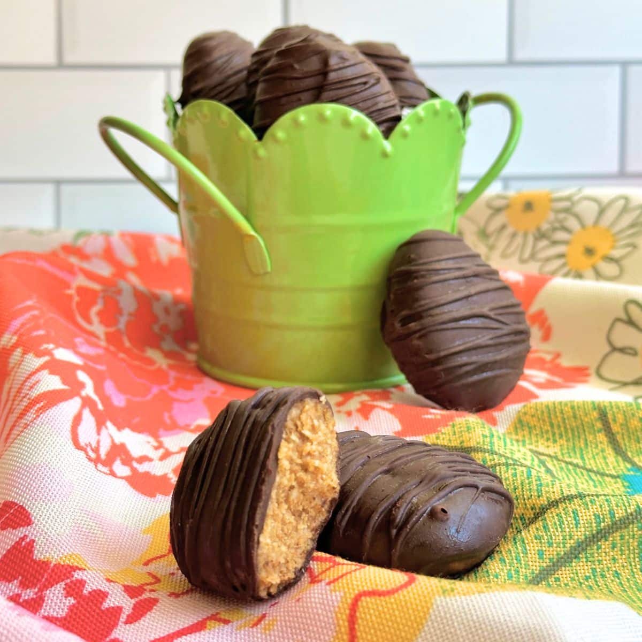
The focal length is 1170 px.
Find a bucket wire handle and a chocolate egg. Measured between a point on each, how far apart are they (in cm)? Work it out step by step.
Bucket wire handle: at (195, 174), depth ~ 40.0 cm
Chocolate egg: at (256, 494), depth ~ 28.5 cm
Offset across the image ~ 9.6 cm
Depth offset = 40.0 - 28.5 = 11.5 cm
Distance = sqrt(offset across the image**2 + depth offset**2) = sqrt(9.6**2 + 11.5**2) = 15.0 cm
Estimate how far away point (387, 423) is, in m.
0.383
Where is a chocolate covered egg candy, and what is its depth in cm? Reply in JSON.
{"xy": [453, 323], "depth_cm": 39.0}
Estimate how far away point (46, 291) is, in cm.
43.6
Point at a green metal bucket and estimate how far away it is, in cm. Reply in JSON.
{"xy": [304, 231], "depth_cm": 41.2}
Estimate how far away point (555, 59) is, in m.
0.574
